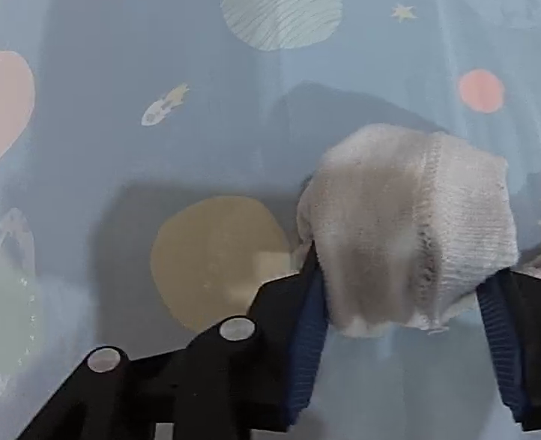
The point at 248,60 lies at roughly 16.2 cm from the camera.
The point at 307,298 lies at roughly 9.8 cm from the camera.
The point at 459,268 lies at roughly 9.6 cm from the camera.
